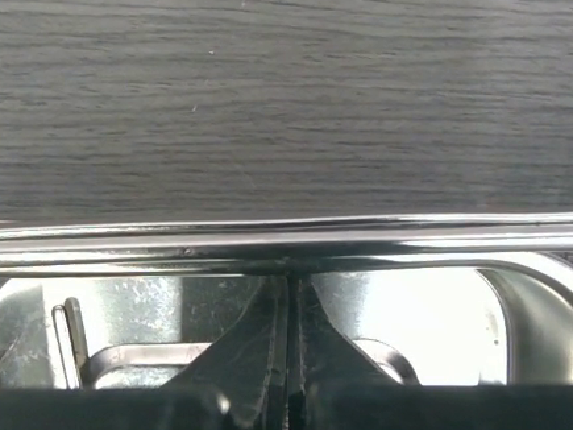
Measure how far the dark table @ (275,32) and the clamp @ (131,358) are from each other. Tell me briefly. About 9.6 cm, straight-line.
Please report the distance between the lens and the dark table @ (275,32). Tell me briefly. Maybe 15.4 cm.
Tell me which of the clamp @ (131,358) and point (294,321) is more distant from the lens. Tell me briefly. The clamp @ (131,358), by depth.
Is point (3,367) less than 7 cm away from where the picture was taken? no
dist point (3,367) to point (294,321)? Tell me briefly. Somewhere around 9.2 cm.
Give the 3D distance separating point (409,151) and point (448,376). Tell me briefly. Just about 6.2 cm.
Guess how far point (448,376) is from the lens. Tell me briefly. About 15.3 cm.
